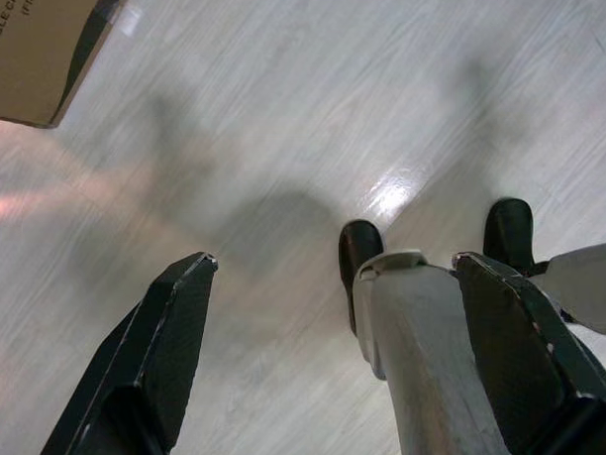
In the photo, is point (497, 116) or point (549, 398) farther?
point (497, 116)

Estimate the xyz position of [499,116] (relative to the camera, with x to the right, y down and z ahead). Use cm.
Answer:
(29.4, -16.6, 59.0)

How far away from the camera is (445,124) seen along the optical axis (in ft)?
1.948

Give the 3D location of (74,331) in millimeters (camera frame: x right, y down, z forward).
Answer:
(-355, 162, 626)

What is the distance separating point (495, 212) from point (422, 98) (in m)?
0.202

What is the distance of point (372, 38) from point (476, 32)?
0.504 feet

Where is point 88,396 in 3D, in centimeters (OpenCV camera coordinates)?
(-3.5, 2.7, 6.5)

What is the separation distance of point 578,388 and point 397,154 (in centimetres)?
56.0

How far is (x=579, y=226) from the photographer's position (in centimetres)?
59.8

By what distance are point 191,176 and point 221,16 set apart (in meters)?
0.239

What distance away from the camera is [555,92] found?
0.586 metres

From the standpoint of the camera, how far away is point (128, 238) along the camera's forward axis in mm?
614

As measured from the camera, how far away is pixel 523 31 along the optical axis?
579 mm

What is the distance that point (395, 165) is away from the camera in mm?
600

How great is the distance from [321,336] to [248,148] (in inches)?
12.13

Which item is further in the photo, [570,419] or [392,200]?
[392,200]

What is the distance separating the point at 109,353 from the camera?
71mm

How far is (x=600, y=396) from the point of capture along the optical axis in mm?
64

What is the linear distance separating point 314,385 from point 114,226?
39.4cm

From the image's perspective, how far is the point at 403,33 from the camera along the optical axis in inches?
22.85

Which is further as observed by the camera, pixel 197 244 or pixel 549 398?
pixel 197 244
